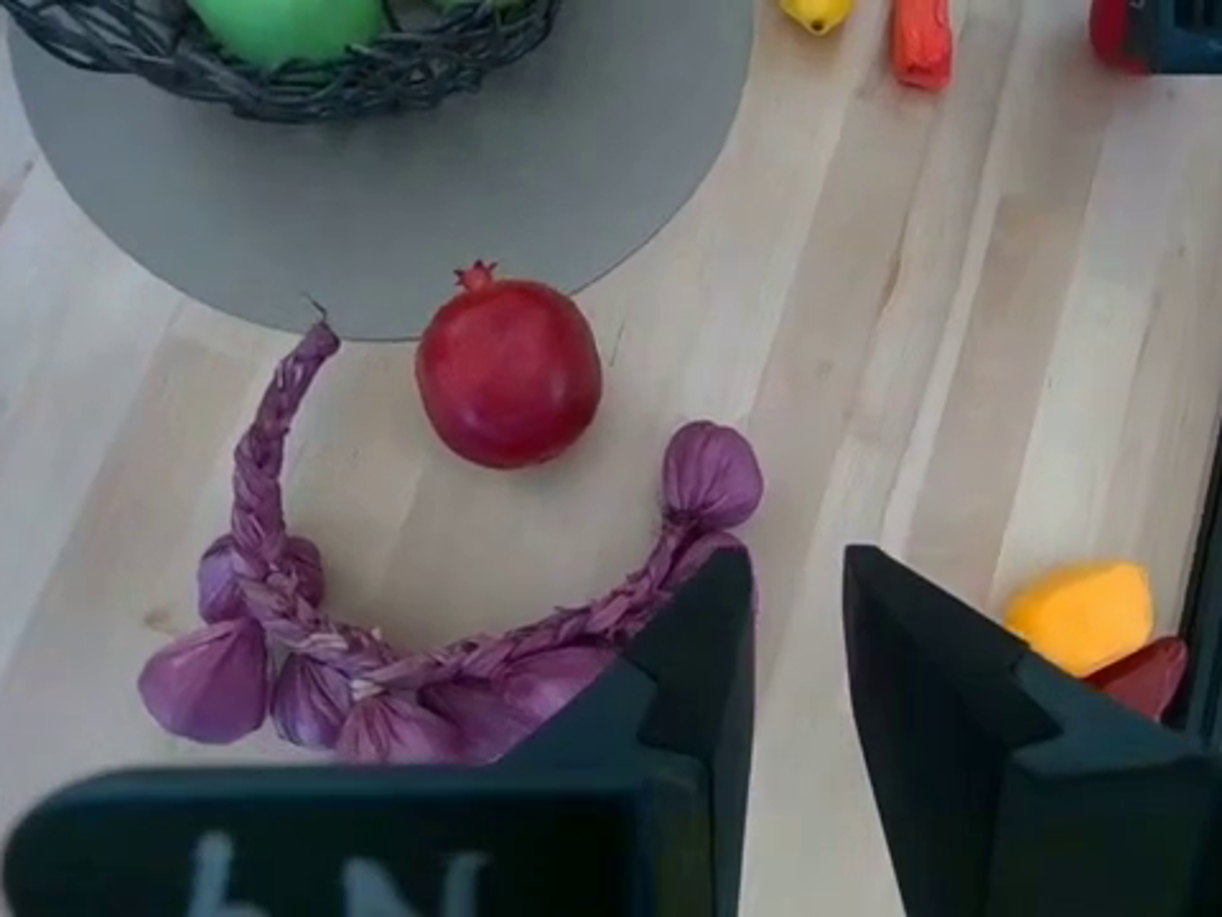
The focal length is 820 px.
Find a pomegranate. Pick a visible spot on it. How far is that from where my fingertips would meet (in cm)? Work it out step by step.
Where the fingertips would meet: at (798, 594), depth ≈ 10.9 cm
Pomegranate: at (505, 368), depth ≈ 33.2 cm
Ahead = object depth - fingertip depth = 33.2 - 10.9 = 22.3 cm
Right of the fingertips ≈ -9.8 cm
Down from the fingertips ≈ -5.4 cm
Straight-line distance = sqrt(ahead^2 + right^2 + down^2) = sqrt(22.3^2 + (-9.8)^2 + (-5.4)^2) = 24.9 cm
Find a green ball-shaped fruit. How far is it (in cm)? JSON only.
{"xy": [263, 42], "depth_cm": 35.5}
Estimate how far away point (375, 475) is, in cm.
39.0
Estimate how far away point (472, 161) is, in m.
0.421
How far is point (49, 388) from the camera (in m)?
0.383
